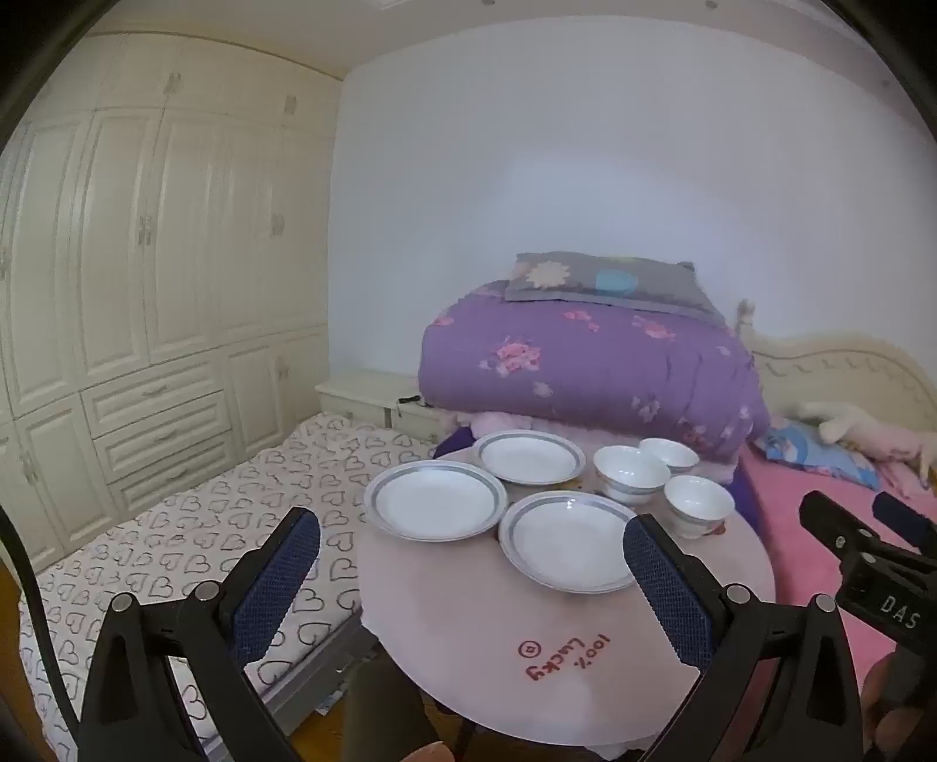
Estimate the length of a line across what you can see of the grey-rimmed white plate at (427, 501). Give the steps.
True span ≈ 16.4 cm
Opposite edges: (363, 501), (507, 501)
Span in pixels = 507 - 363 = 144 px
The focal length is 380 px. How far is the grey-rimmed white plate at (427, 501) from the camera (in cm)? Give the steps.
Distance = focal length × true span / span in pixels = 380 × 16.4 / 144 = 43.3 cm
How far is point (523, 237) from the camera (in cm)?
141.8
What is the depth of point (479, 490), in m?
0.454
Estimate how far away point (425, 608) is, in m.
0.283
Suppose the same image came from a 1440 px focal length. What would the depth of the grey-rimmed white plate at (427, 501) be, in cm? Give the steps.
Distance = focal length × true span / span in pixels = 1440 × 16.4 / 144 = 164.0 cm
